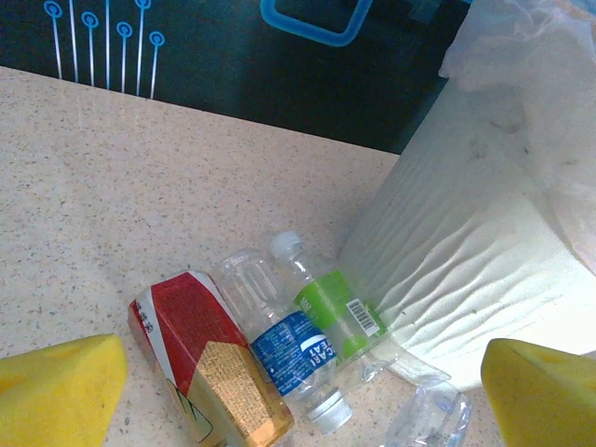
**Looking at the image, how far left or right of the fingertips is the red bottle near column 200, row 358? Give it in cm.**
7 centimeters left

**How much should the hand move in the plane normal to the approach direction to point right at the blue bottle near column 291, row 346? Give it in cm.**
1 centimeter left / 14 centimeters down

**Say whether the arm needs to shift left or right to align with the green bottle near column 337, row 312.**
Right

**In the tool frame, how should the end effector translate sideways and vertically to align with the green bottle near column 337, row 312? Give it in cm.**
3 centimeters right / 14 centimeters down

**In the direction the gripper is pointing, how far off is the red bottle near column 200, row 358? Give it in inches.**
Around 4 inches

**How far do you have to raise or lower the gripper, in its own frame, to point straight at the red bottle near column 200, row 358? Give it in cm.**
12 centimeters down

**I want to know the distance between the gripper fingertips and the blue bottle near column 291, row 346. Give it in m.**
Around 0.20 meters

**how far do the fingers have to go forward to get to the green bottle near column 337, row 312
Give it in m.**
Around 0.18 meters

